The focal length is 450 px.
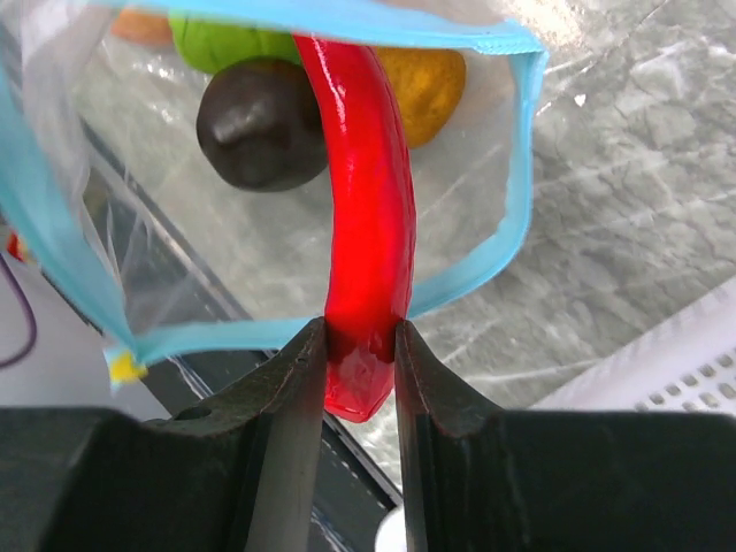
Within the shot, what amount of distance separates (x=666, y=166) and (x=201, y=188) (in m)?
0.284

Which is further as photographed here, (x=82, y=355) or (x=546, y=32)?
(x=82, y=355)

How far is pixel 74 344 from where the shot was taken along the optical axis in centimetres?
42.6

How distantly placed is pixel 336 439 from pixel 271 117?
244 mm

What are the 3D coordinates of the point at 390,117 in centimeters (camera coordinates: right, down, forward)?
(0.3, -4.0, 11.6)

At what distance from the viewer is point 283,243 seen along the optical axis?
309 mm

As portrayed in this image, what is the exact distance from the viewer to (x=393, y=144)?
117mm

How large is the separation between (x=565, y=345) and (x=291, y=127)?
0.192 m

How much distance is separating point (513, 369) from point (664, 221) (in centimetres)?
11.6

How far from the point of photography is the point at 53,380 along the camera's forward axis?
440mm

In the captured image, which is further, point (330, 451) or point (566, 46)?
point (330, 451)

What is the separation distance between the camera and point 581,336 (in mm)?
255

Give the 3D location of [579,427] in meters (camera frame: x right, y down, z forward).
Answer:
(0.015, 0.011, 0.033)

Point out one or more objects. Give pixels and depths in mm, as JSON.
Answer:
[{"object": "long red pepper", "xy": [367, 196], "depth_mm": 119}, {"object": "orange round", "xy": [431, 81], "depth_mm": 217}, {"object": "zip-top bag", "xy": [276, 247], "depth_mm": 312}, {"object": "brown round", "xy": [263, 125], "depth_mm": 212}]

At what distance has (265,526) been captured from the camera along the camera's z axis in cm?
7.2

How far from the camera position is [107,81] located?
1.054ft

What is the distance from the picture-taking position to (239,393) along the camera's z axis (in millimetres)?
86

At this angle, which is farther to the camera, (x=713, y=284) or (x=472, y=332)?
(x=472, y=332)
